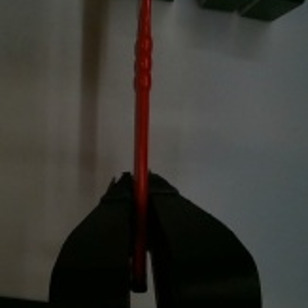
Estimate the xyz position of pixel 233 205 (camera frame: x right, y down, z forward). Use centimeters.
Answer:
(5.1, 2.5, 19.8)

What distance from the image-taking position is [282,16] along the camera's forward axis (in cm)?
18.8

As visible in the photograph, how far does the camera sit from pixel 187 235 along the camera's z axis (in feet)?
0.29

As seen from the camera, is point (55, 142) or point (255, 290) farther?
point (55, 142)

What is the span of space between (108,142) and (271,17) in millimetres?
111

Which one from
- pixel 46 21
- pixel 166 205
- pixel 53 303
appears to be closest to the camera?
pixel 53 303

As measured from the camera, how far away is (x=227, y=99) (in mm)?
191

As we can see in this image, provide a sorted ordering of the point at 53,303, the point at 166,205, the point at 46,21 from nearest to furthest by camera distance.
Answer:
the point at 53,303, the point at 166,205, the point at 46,21

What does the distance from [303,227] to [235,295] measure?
0.497 ft

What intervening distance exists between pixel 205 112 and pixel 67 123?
0.09 metres

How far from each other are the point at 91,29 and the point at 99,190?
0.248 ft

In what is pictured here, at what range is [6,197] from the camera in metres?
0.18

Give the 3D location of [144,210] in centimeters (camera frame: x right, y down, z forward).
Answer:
(-0.4, 1.6, 10.9)

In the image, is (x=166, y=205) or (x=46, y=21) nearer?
(x=166, y=205)

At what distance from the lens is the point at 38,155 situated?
0.18 meters

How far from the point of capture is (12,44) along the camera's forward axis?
0.18 m

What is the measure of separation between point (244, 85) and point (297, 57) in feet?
0.11

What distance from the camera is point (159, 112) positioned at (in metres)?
0.19

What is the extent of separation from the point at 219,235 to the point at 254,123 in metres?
0.12

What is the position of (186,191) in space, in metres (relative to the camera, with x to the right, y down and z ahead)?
(0.020, 0.018, 0.194)

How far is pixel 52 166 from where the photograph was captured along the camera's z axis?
0.607 feet

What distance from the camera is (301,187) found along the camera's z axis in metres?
0.20

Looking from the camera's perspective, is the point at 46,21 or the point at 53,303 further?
the point at 46,21
